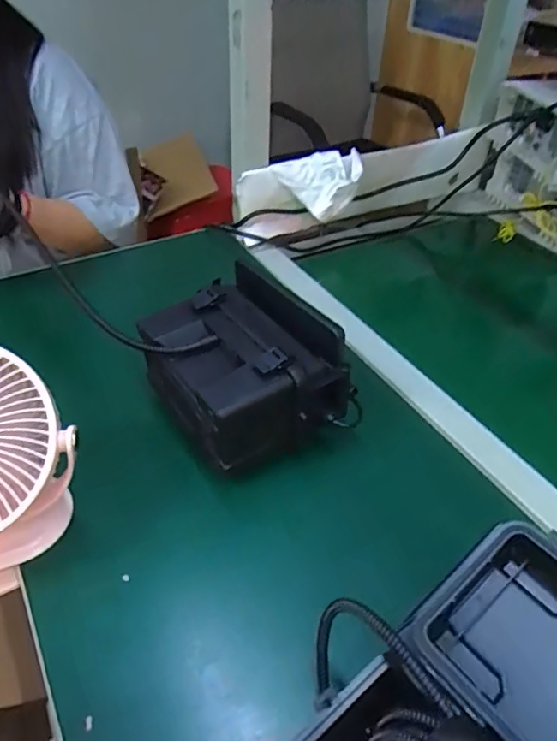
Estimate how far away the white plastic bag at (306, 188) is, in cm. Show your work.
Opposite edges: (237, 209), (362, 174)
Real size: about 20.0 cm
Size in pixels = sqrt((362 - 237)^2 + (209 - 174)^2) = 130 px
Focal length: about 560 px
Distance from the camera = focal length * real size / size in pixels = 560 * 20.0 / 130 = 86.2 cm
